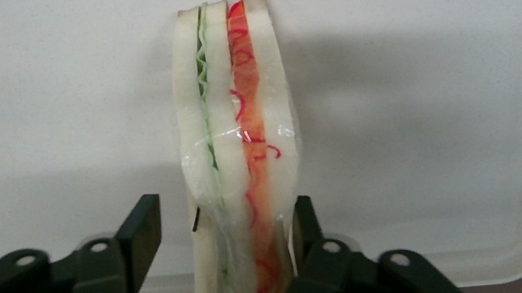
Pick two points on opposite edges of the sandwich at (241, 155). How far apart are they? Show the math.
Physical span ≈ 4.8 cm
Edges: (180, 161), (298, 150)
Apparent span = sqrt((298 - 180)^2 + (161 - 150)^2) = 119 px
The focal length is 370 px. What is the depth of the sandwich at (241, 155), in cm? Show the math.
Distance from the camera = focal length * physical span / apparent span = 370 * 4.8 / 119 = 14.9 cm
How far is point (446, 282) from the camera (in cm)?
9.6
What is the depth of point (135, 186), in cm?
22.2
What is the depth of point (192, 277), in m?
0.240
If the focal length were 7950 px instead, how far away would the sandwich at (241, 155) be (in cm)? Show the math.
Distance from the camera = focal length * physical span / apparent span = 7950 * 4.8 / 119 = 320.7 cm
